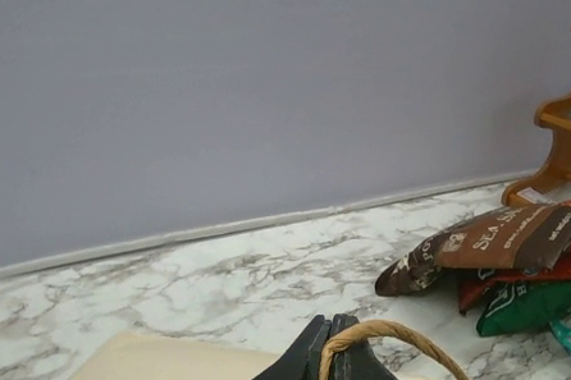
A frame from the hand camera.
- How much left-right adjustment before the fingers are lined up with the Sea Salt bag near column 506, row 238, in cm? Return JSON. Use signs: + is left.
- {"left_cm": -16.9}
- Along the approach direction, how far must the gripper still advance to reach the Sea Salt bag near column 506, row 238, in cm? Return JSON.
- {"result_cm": 28.1}
